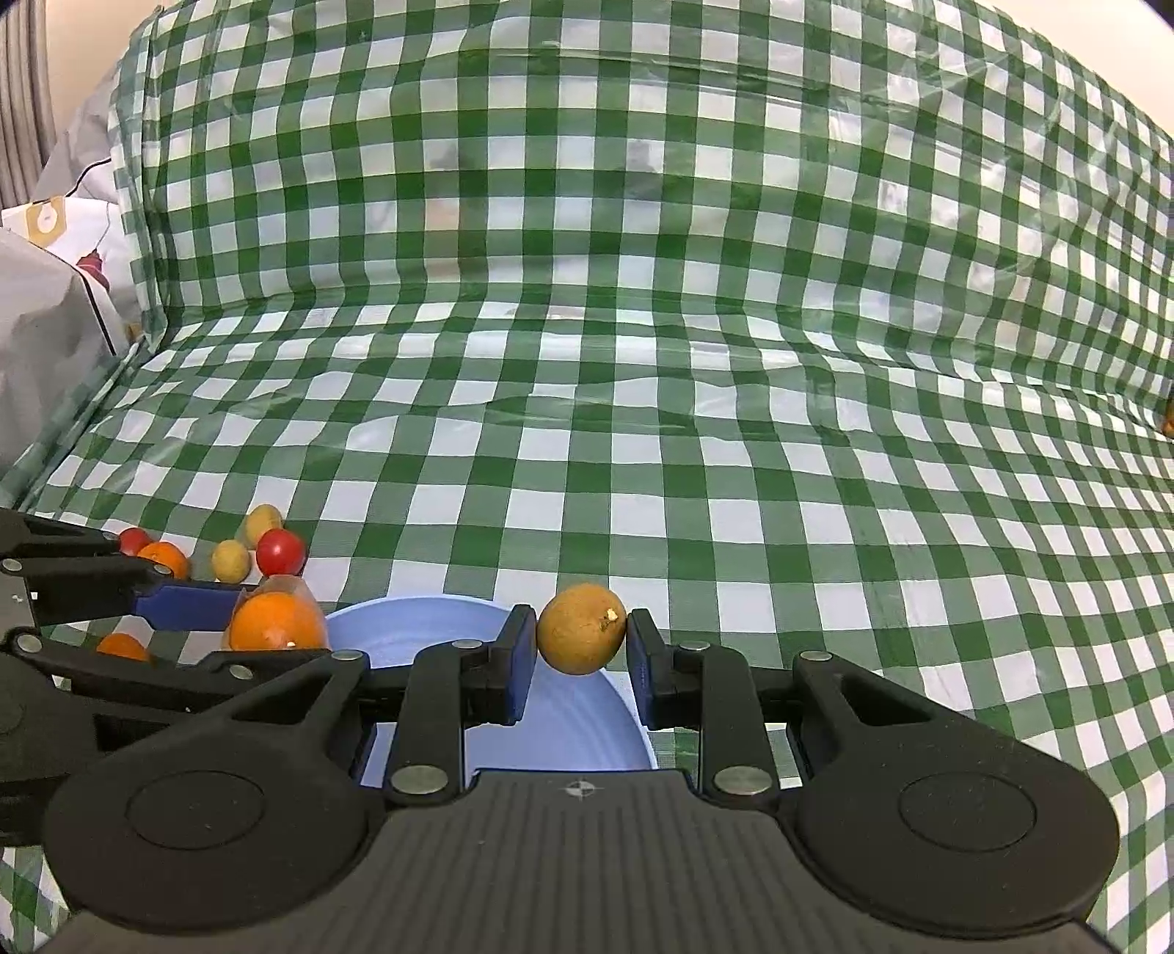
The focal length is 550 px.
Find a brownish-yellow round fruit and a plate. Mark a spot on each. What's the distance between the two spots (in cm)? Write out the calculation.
Brownish-yellow round fruit: at (580, 624), depth ≈ 13.3 cm
Plate: at (580, 723), depth ≈ 23.4 cm
Difference across the image ≈ 7.3 cm
Depth difference = 23.4 - 13.3 = 10.1 cm
Distance = sqrt(difference across the image^2 + depth difference^2) = sqrt(7.3^2 + 10.1^2) = 12.5 cm
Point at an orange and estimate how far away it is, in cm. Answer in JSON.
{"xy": [271, 621], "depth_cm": 16.1}
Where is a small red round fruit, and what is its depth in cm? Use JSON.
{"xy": [279, 551], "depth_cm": 28.2}
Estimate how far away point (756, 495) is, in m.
0.34
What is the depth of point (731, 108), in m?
0.39
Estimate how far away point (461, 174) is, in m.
0.43
